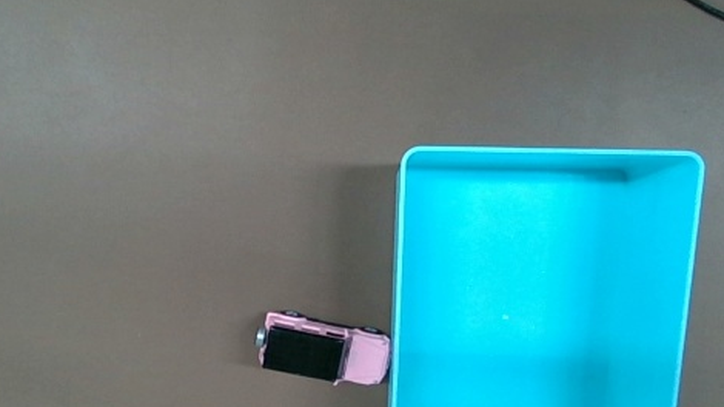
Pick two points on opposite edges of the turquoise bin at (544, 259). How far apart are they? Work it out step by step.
Physical size: about 25.1 cm
Opposite edges: (393, 329), (684, 339)
Size in pixels = sqrt((684 - 393)^2 + (339 - 329)^2) = 291 px
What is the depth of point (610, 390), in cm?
59.3
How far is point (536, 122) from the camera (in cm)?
56.8
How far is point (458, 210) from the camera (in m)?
0.58
